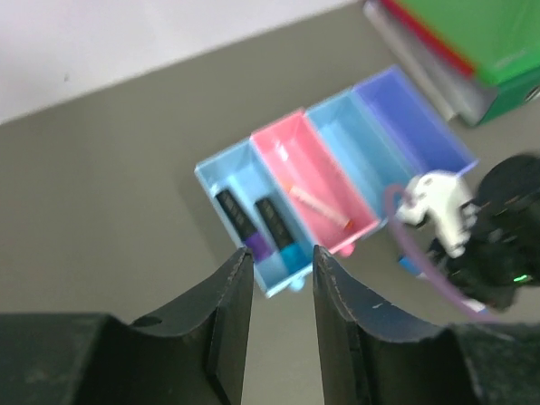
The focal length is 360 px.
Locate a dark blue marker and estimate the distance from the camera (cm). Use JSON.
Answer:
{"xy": [275, 227], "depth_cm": 44.5}

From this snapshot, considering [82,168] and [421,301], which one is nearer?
[421,301]

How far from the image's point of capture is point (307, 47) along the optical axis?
559 mm

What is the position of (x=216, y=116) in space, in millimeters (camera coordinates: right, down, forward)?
(-77, -123, 512)

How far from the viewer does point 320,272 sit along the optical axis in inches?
4.45

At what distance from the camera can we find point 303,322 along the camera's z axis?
0.43 m

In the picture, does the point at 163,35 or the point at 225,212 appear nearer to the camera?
the point at 225,212

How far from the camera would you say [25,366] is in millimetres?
32

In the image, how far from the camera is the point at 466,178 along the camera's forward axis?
0.50 meters

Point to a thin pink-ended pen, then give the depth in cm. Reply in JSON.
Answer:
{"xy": [318, 201], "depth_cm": 47.2}

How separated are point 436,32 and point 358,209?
296 millimetres

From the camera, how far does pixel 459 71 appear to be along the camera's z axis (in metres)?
0.48

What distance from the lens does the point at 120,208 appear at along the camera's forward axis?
1.520 feet

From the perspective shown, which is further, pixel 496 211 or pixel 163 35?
pixel 163 35

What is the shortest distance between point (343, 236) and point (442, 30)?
331 mm

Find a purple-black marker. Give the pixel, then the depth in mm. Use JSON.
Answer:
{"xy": [236, 216], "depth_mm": 450}

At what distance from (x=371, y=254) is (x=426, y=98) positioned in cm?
26.6

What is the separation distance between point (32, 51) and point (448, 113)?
0.57 meters

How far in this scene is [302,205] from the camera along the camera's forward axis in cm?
47.3

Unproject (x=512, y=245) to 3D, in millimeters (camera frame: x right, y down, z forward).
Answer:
(214, 38, 303)
